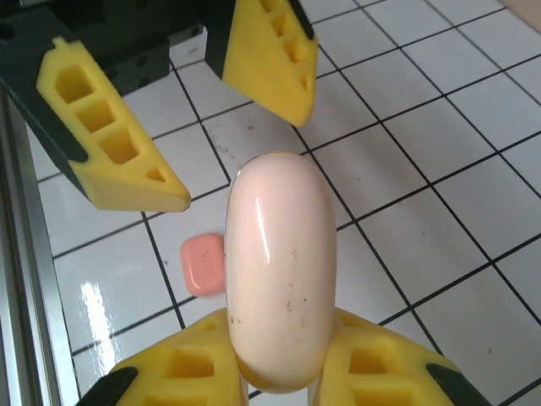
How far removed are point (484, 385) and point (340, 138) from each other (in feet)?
0.927

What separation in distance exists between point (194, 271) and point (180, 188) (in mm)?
210

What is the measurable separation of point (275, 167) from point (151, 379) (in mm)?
45

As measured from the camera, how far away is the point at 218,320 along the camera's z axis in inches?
3.28

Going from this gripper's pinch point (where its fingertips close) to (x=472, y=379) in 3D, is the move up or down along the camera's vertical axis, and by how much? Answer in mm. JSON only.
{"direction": "down", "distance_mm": 116}

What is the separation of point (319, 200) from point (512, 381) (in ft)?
1.108

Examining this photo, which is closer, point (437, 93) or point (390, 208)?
point (390, 208)

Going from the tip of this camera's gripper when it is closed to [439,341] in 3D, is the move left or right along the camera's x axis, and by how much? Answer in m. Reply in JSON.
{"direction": "right", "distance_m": 0.152}

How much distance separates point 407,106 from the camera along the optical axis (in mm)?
424

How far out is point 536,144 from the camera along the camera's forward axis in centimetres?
39.6

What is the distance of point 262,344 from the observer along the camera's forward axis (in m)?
0.063

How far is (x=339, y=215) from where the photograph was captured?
358 millimetres

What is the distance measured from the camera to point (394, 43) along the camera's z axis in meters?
0.477

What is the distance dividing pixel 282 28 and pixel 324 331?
0.440 ft

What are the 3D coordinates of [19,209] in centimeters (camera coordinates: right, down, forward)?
(-27.8, 0.3, 36.6)

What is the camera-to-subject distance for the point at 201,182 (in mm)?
376

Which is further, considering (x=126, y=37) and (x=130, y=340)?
(x=130, y=340)

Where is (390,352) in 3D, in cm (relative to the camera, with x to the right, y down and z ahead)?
(2.4, 2.9, 6.6)

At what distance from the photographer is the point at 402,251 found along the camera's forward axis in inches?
13.36

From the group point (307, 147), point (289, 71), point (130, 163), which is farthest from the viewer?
point (307, 147)

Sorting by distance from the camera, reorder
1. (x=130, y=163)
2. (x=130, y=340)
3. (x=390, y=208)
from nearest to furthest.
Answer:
(x=130, y=163) → (x=130, y=340) → (x=390, y=208)

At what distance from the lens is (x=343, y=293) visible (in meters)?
0.322

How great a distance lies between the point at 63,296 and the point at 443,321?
36.3cm

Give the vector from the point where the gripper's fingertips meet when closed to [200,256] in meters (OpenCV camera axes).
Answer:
(-0.068, 0.013, 0.226)

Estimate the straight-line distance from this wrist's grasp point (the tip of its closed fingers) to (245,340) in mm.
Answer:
30

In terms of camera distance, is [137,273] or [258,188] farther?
[137,273]

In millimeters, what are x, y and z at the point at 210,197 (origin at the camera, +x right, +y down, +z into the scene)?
(-66, -10, 368)
